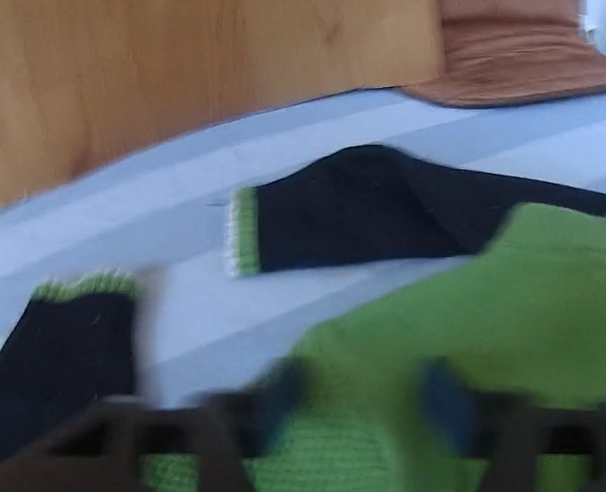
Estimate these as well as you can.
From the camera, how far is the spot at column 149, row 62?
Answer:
Depth: 0.338 meters.
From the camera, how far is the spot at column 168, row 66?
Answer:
Depth: 0.348 meters.
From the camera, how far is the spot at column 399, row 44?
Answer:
Depth: 0.404 meters.
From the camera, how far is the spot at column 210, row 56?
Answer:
Depth: 0.360 meters.
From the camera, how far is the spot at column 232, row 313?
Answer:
Depth: 0.182 meters.
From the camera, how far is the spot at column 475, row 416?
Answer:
Depth: 0.087 meters.
